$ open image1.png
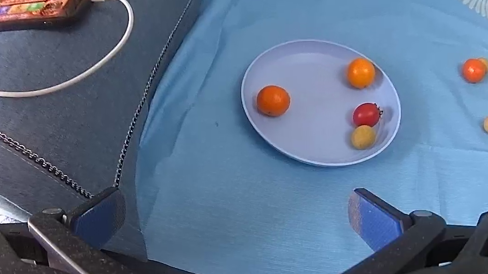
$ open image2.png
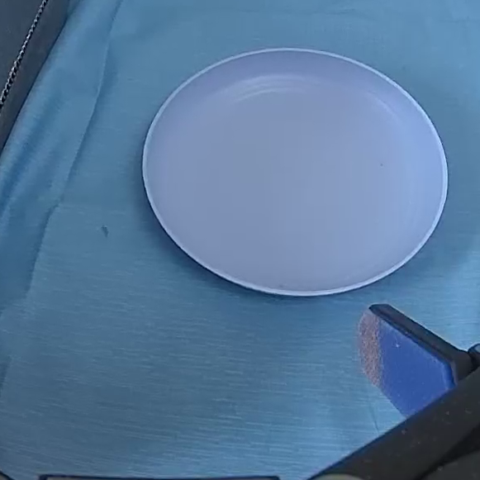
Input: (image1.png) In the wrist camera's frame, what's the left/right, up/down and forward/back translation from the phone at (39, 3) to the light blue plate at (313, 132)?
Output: Right 0.276 metres, down 0.128 metres and forward 0.105 metres
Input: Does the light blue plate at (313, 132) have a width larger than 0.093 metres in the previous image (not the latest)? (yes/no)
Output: Yes
